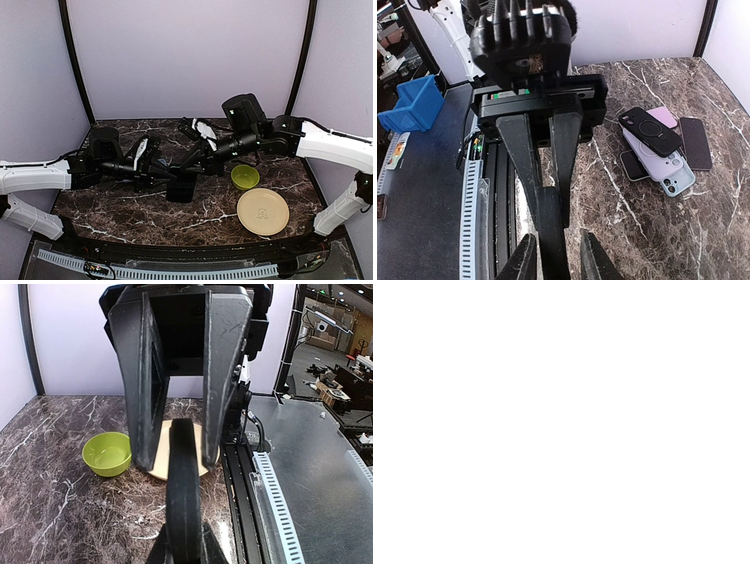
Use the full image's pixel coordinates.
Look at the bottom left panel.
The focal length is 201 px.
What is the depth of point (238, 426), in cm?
54.4
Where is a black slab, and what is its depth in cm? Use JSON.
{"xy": [184, 506], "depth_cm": 6.3}
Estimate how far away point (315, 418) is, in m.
0.645
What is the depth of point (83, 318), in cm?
58.7
